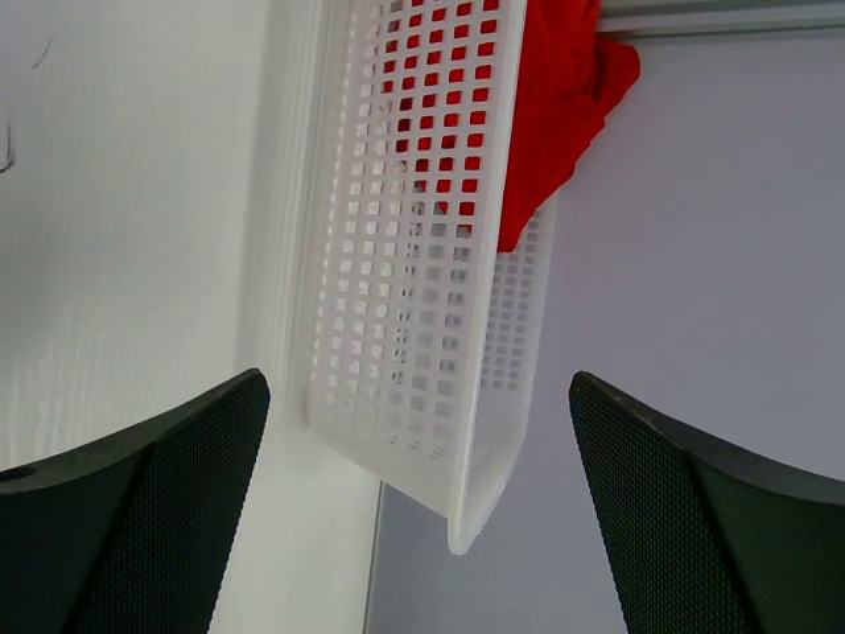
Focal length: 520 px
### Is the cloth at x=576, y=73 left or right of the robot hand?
right

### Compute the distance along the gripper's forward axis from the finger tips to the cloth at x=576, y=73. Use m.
0.321 metres

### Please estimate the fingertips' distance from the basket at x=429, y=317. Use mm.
100 millimetres

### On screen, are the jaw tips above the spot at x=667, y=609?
yes

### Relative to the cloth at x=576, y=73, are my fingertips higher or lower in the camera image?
lower

